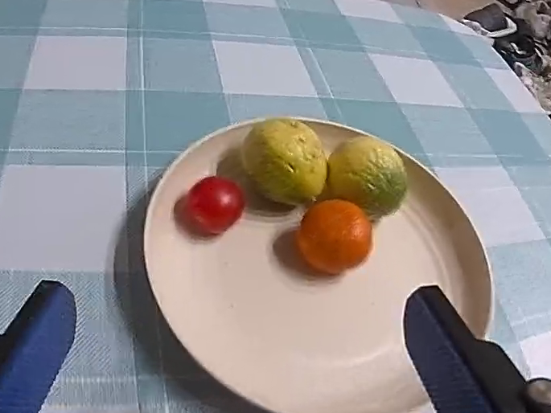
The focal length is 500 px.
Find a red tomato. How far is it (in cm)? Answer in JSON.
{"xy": [215, 204], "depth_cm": 29.3}
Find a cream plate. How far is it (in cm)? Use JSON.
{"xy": [334, 359], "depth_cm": 25.9}
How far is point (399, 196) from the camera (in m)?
0.313
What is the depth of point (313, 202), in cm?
33.2
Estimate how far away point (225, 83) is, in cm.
42.7
